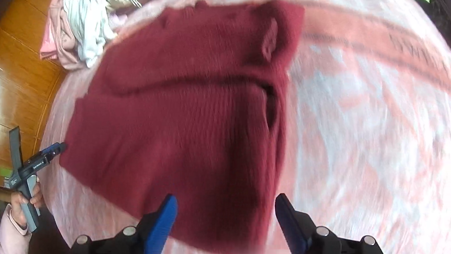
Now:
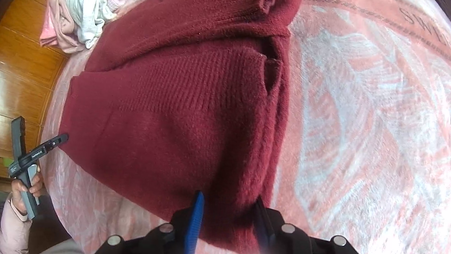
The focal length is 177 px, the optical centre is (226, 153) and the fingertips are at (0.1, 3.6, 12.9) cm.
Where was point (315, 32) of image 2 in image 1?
[310, 74]
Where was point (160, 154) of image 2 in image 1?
[172, 179]
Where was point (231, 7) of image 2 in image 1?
[235, 49]
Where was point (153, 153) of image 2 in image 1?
[165, 178]
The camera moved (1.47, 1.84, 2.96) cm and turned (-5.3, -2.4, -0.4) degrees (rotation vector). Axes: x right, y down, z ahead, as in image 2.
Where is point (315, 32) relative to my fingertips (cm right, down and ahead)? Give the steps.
Match in image 1: (310, 74)
Lens distortion: too large to triangulate
Estimated depth ≈ 13.6 cm
Right of the camera ≈ 9.4 cm
Down from the camera ≈ -12.8 cm
Offset = (right, down, depth) − fingertips = (9.4, -12.8, 13.6) − (0.1, 3.6, 12.9) = (9.3, -16.4, 0.7) cm
If I closed now, would that point be between the fingertips? no
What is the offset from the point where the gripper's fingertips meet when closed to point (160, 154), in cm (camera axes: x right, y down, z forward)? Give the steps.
Match in image 1: (172, 179)
Lens distortion: too large to triangulate
Estimated depth ≈ 15.3 cm
Right of the camera ≈ -6.0 cm
Down from the camera ≈ 0.0 cm
Offset = (right, down, depth) − fingertips = (-6.0, 0.0, 15.3) − (0.1, 3.6, 12.9) = (-6.1, -3.6, 2.4) cm
If I closed now, would that point be between the fingertips? no
